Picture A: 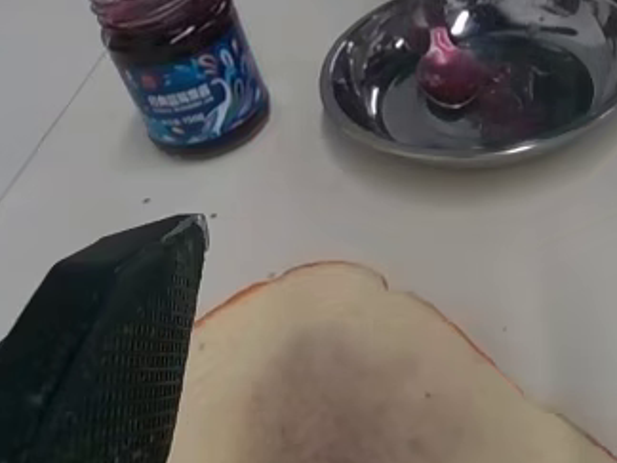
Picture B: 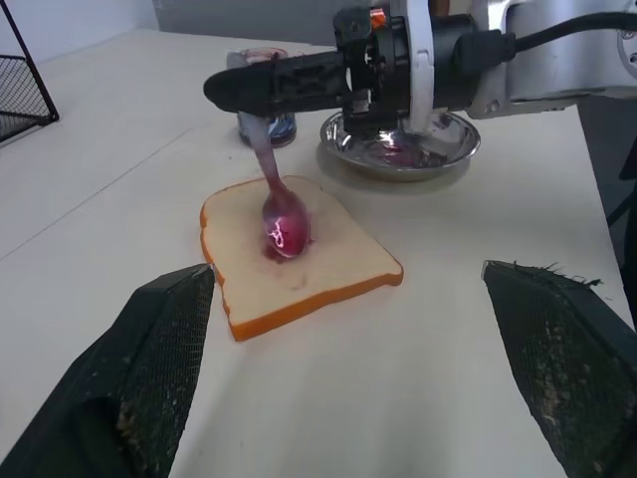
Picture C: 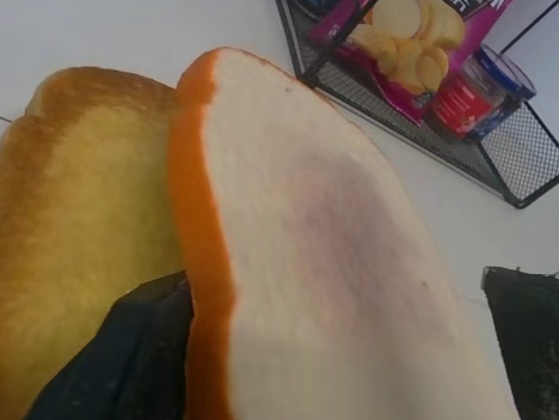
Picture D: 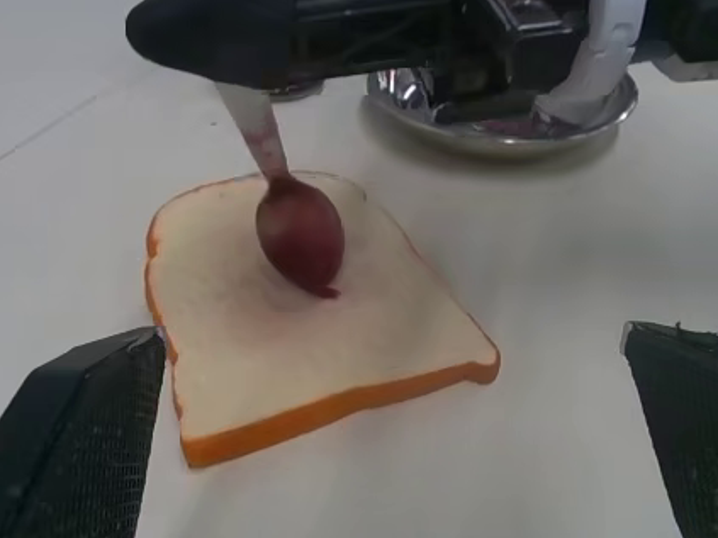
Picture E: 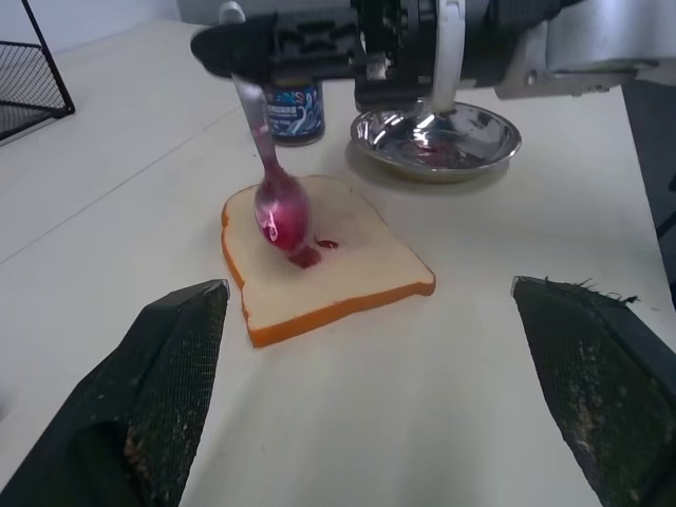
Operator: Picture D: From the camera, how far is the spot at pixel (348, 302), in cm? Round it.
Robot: 24 centimetres
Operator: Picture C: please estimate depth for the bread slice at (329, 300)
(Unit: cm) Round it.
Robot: 10 centimetres
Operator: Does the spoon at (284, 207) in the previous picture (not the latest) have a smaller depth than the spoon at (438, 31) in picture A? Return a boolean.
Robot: true
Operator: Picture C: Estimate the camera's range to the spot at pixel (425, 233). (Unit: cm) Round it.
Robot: 16 centimetres
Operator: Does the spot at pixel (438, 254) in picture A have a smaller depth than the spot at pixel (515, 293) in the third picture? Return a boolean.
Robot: false
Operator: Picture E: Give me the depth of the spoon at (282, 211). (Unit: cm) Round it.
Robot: 20 centimetres
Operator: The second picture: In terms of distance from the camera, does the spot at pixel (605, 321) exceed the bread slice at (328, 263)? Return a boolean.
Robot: false
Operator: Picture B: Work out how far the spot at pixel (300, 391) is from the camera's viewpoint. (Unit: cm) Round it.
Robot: 19 centimetres
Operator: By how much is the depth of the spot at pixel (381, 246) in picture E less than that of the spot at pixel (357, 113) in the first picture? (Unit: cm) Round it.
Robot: 6 centimetres
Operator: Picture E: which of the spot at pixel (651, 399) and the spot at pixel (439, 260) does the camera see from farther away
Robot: the spot at pixel (439, 260)
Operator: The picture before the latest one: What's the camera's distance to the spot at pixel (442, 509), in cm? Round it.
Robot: 19 centimetres
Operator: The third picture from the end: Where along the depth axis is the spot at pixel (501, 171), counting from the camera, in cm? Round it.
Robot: 50 centimetres
